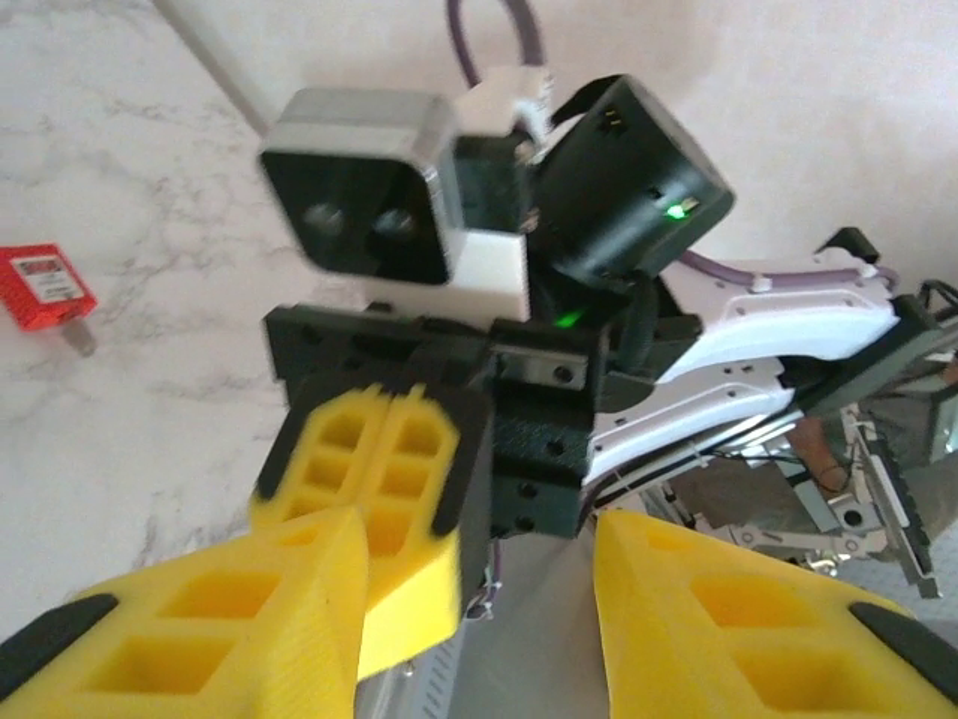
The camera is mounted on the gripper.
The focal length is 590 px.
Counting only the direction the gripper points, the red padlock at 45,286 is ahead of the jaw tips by 23.8 cm.
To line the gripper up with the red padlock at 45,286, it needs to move 25.4 cm left.
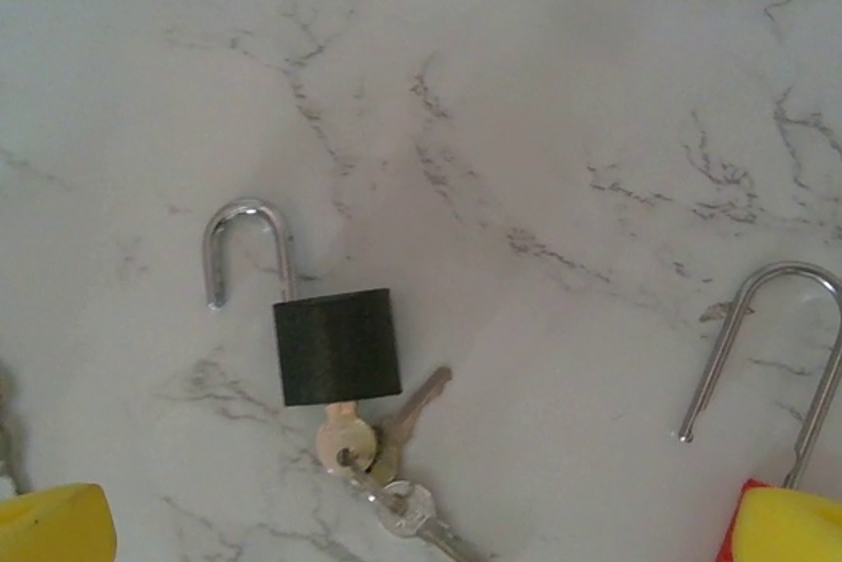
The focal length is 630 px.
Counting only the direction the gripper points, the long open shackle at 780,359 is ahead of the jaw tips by 7.8 cm.
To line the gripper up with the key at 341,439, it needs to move 2.2 cm left.
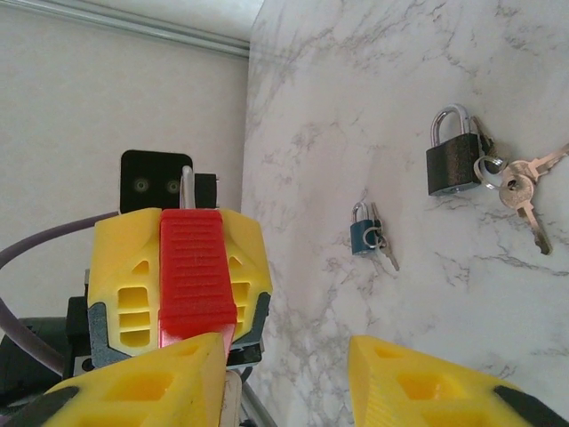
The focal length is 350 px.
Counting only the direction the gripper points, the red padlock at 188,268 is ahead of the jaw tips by 1.7 cm.
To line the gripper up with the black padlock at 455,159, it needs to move 9.1 cm right.
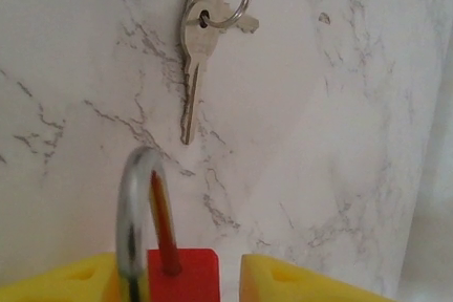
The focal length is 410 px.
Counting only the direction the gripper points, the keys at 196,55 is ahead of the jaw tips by 4.3 cm.
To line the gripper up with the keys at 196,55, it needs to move 0.3 cm right.
